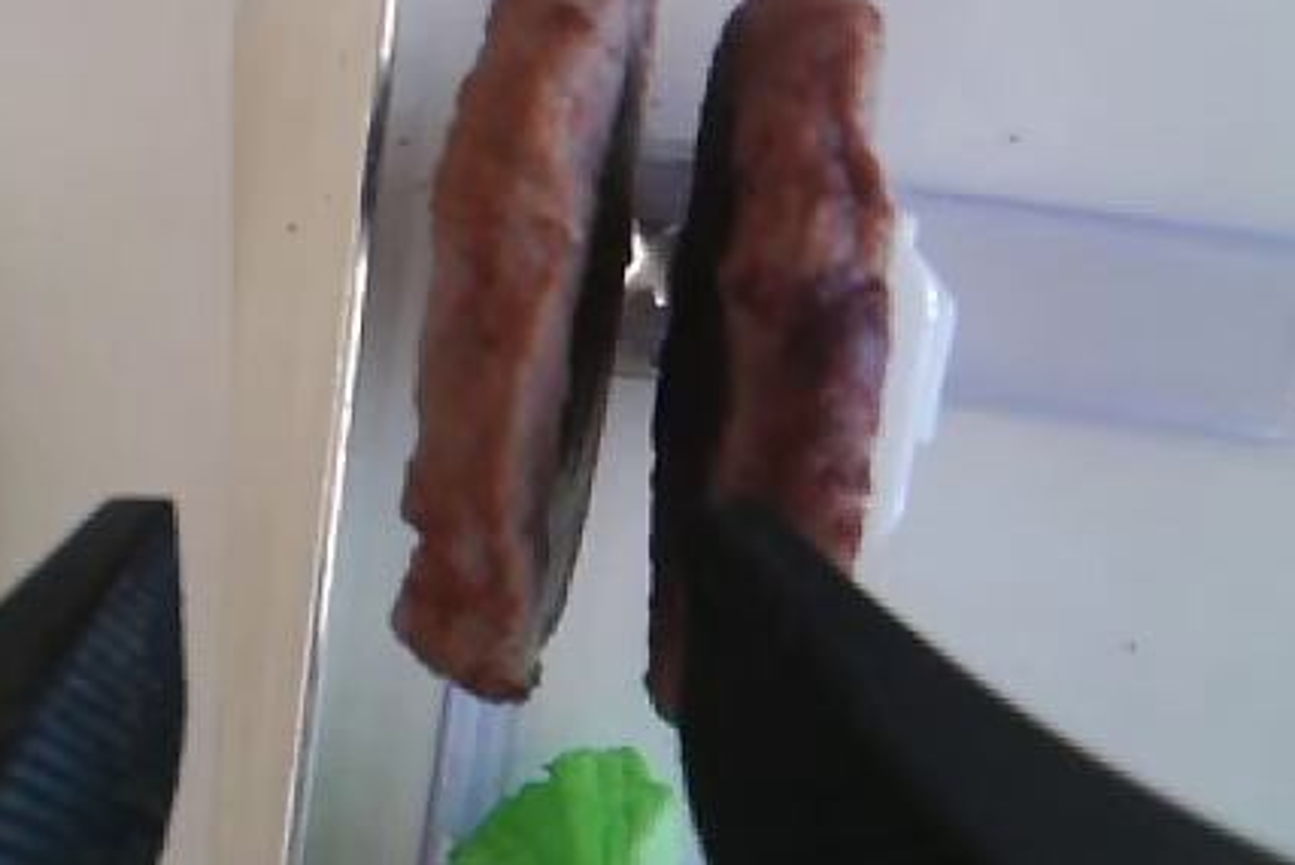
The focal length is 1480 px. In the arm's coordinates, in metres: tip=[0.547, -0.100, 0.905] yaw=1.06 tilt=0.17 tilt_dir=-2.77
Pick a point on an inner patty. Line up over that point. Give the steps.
Inner patty: pixel (520, 323)
Where the gripper would land: (465, 471)
Offset right in the picture ≈ 0.005 m
Offset up in the picture ≈ 0.015 m
Picture right, in the arm's axes = (cos(yaw), sin(yaw)) = (cos(1.06), sin(1.06)) = (0.489, 0.872)
Picture up, in the arm's axes = (-sin(yaw), cos(yaw)) = (-0.872, 0.489)
Move = offset right × picture right + offset up × picture up = 0.005 × (0.489, 0.872) + 0.015 × (-0.872, 0.489) = (-0.011, 0.012) m
Goal = tip + move = (0.547, -0.100) + (-0.011, 0.012) = (0.536, -0.088) m
Distance to move = √((-0.011)² + 0.012²) = 0.016 m
Lined up already (within 0.02 m)? 0.016 < 0.02, so yes
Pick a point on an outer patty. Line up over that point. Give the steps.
Outer patty: pixel (790, 311)
Where the gripper would land: (465, 471)
Offset right in the picture ≈ 0.031 m
Offset up in the picture ≈ 0.018 m
Picture right, in the arm's axes = (cos(yaw), sin(yaw)) = (cos(1.06), sin(1.06)) = (0.489, 0.872)
Picture up, in the arm's axes = (-sin(yaw), cos(yaw)) = (-0.872, 0.489)
Move = offset right × picture right + offset up × picture up = 0.031 × (0.489, 0.872) + 0.018 × (-0.872, 0.489) = (-0.001, 0.036) m
Goal = tip + move = (0.547, -0.100) + (-0.001, 0.036) = (0.546, -0.064) m
Distance to move = √((-0.001)² + 0.036²) = 0.036 m
Lined up already (within 0.02 m)? 0.036 ≥ 0.02, so no
